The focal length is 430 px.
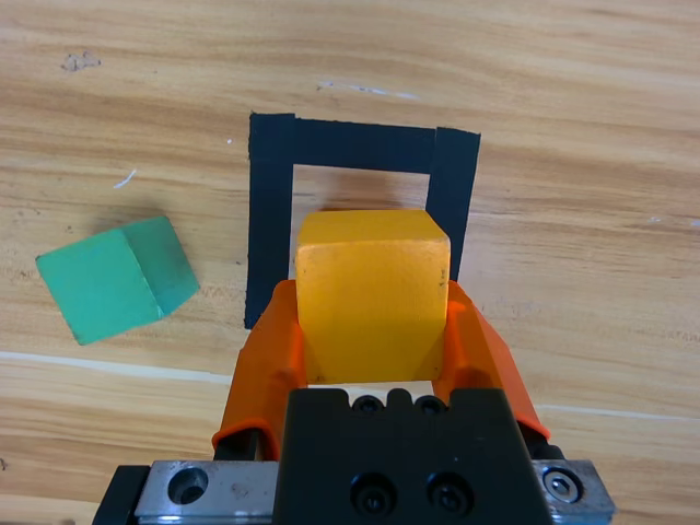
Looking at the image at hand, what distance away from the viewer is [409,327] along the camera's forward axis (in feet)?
0.375

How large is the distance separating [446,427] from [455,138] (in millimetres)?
149

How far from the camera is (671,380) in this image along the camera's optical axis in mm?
216

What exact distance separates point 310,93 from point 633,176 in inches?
5.89

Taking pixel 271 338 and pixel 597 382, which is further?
pixel 597 382

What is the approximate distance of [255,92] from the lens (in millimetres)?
188

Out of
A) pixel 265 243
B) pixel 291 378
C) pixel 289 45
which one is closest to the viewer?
pixel 291 378

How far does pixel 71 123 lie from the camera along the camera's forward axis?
194mm

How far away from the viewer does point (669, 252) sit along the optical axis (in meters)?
0.199

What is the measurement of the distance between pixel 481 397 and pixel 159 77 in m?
0.188

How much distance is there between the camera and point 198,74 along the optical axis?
187mm

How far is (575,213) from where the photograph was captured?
0.644ft

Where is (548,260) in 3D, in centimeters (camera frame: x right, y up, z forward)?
(9.4, 0.5, 20.2)

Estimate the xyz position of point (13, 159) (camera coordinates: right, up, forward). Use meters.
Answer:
(-0.158, 0.053, 0.199)

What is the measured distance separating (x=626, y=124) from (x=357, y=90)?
11.9cm

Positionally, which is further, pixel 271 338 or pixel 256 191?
pixel 256 191

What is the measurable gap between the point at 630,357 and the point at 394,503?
20.3 cm

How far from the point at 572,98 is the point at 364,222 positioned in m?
0.126

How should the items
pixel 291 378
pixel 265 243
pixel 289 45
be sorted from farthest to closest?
pixel 265 243 → pixel 289 45 → pixel 291 378

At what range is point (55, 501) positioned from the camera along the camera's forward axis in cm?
24.8

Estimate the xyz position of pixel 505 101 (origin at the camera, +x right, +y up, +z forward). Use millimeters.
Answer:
(68, 74, 185)

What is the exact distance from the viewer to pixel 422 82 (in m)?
0.184

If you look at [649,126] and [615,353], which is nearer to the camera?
[649,126]
